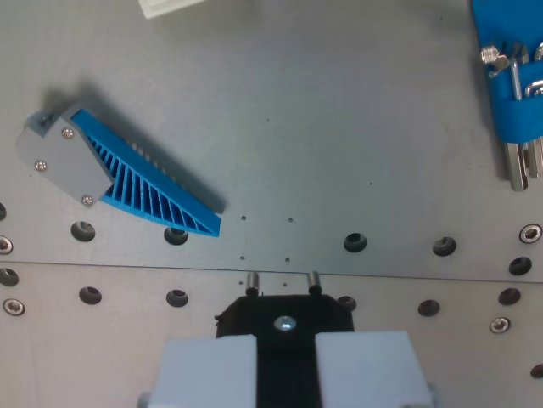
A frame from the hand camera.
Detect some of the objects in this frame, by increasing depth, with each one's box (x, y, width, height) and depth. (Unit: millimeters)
blue tool holder: [473, 0, 70, 144]; 325 mm
blue tool holder: [71, 110, 150, 126]; 356 mm

